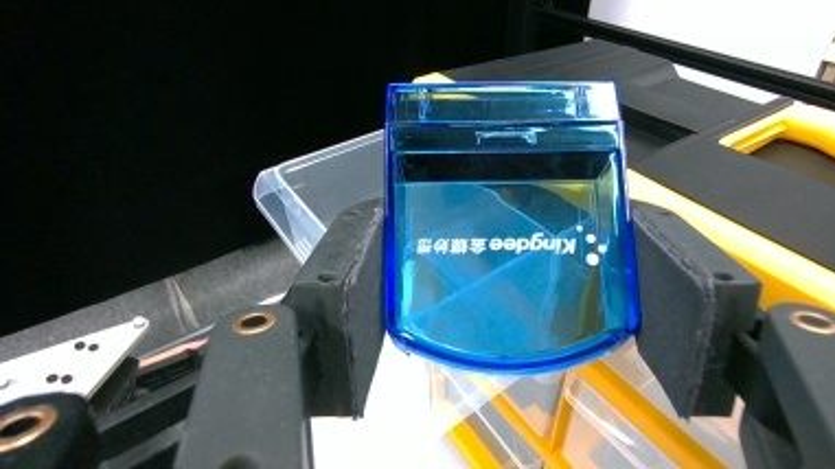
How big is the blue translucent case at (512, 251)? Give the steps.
True span ≈ 5.9 cm
Endpoints: (512, 84), (512, 371)
Apparent span = 371 - 84 = 287 px
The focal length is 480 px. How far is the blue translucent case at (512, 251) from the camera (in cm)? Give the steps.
Depth = focal length × true span / apparent span = 480 × 5.9 / 287 = 9.9 cm
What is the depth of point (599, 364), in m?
0.23
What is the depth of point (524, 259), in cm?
9.5
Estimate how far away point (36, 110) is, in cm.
95.8
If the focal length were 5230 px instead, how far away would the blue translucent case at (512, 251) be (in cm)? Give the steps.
Depth = focal length × true span / apparent span = 5230 × 5.9 / 287 = 107.5 cm
